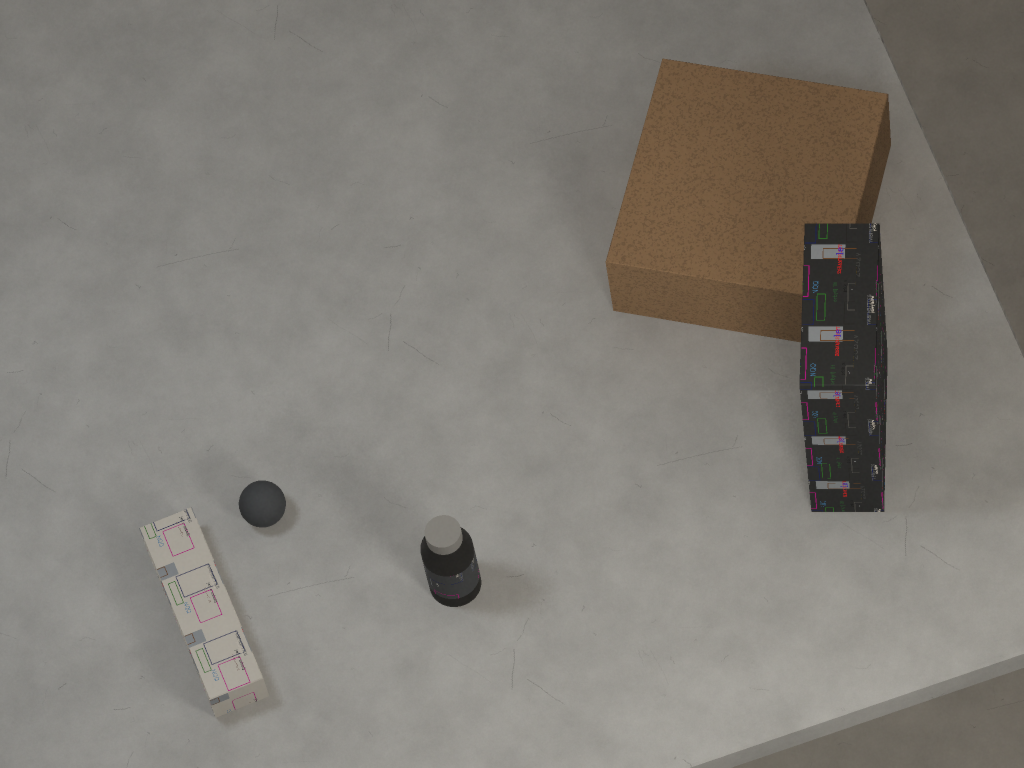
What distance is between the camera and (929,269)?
403.8 cm

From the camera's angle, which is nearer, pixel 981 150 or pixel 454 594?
pixel 454 594

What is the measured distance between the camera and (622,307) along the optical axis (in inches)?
159.00

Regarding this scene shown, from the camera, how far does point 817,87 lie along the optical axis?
4041mm

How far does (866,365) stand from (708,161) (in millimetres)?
339

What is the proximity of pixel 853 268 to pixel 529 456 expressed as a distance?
359mm

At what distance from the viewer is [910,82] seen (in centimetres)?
517.5

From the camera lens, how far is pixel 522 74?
13.706ft

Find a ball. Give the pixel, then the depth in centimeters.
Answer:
[262,503], 394.7 centimeters

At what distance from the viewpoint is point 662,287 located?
399.1 centimetres

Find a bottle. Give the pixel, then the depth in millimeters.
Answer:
(450, 562), 3862 millimeters

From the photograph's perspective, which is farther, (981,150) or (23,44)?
(981,150)

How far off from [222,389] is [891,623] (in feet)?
2.028

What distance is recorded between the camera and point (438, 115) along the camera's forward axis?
4.165 meters

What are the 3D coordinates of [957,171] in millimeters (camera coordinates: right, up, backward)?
(484, 231, -5113)

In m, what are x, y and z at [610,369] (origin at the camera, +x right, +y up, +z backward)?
(0.084, 0.012, -4.020)

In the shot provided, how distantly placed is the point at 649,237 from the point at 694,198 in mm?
53

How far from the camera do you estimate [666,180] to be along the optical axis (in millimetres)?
4010
